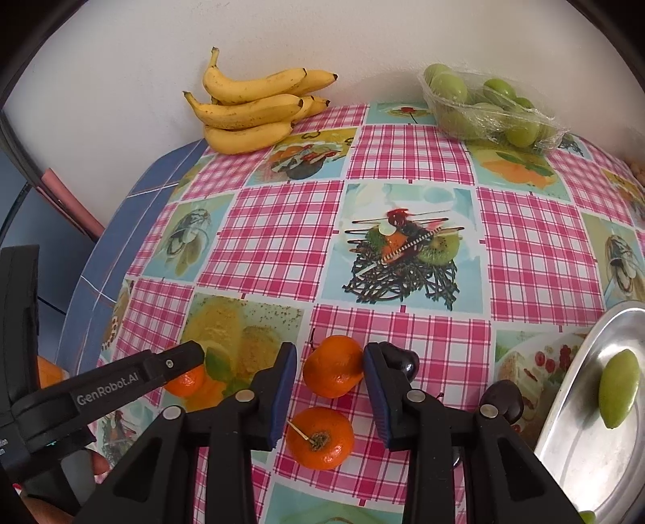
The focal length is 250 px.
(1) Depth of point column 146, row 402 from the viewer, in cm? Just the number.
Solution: 17.1
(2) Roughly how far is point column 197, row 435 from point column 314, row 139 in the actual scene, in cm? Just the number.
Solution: 32.9
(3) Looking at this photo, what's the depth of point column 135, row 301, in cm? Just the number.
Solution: 24.0
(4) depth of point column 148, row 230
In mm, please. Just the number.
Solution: 306
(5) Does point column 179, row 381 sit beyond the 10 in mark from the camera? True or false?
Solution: False
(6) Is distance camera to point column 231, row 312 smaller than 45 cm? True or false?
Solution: True
